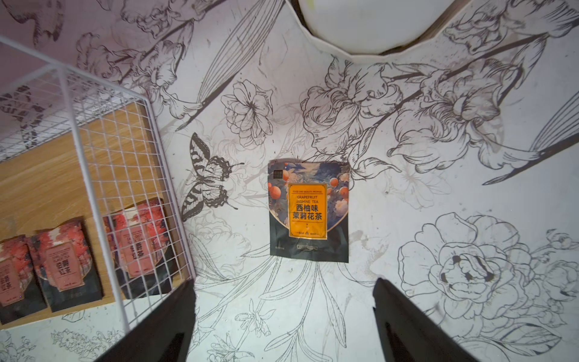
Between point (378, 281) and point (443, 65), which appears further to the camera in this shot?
point (443, 65)

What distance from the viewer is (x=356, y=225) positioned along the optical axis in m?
0.196

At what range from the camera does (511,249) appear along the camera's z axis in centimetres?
17.5

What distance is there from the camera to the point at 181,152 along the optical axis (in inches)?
8.87

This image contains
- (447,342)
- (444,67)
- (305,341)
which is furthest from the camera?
(305,341)

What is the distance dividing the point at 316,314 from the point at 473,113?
226 mm

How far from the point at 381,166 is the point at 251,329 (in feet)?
0.682

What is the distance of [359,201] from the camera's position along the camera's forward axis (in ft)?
0.640

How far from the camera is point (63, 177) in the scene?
238 mm

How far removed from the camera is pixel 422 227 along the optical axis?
186 mm

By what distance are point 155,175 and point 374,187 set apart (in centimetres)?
22.5

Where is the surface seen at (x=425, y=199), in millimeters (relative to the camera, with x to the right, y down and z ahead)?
(129, 19, 185)

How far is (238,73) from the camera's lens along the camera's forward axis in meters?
0.211

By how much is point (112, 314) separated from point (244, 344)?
172mm

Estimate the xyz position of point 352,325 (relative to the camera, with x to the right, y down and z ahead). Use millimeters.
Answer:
(67, 135, 200)

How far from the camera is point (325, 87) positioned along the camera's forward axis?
0.644 ft

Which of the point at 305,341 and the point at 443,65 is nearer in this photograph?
the point at 443,65

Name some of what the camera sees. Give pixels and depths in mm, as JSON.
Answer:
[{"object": "white plant pot", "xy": [360, 25], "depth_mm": 140}]
